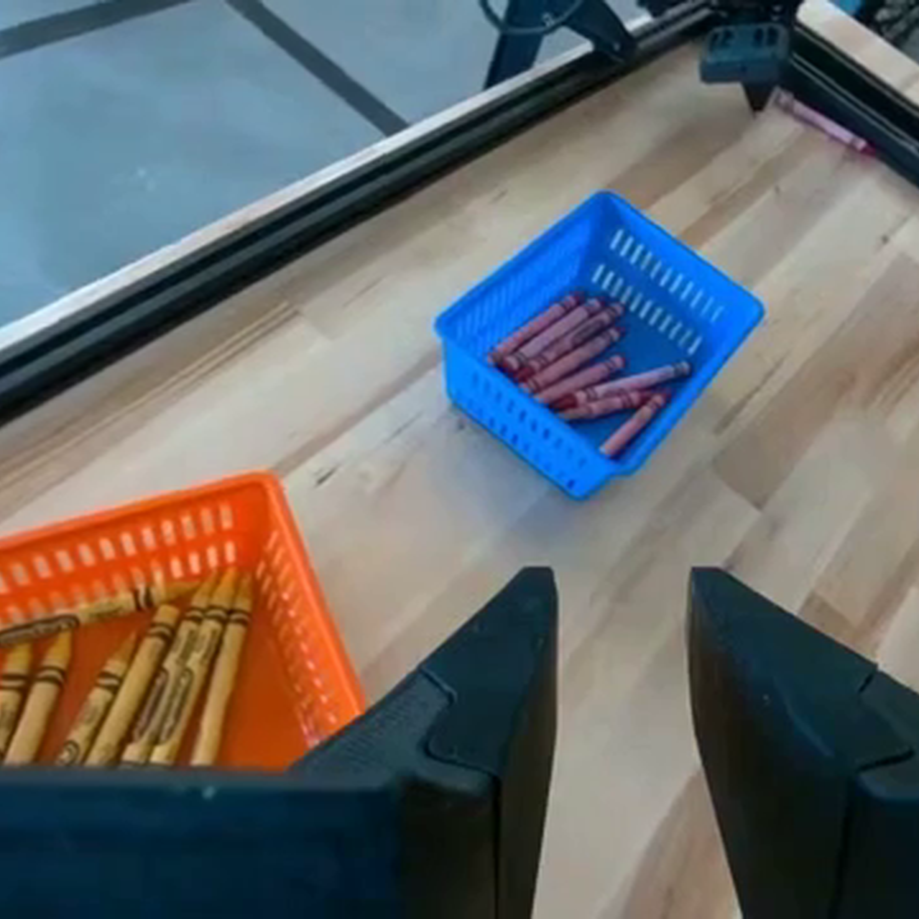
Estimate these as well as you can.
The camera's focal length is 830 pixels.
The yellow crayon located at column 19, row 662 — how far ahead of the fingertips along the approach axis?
0.158 m
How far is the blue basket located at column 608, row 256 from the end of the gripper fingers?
0.393 m
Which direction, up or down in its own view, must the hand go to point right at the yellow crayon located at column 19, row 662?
down
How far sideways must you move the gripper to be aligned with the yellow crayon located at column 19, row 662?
left: 0.205 m
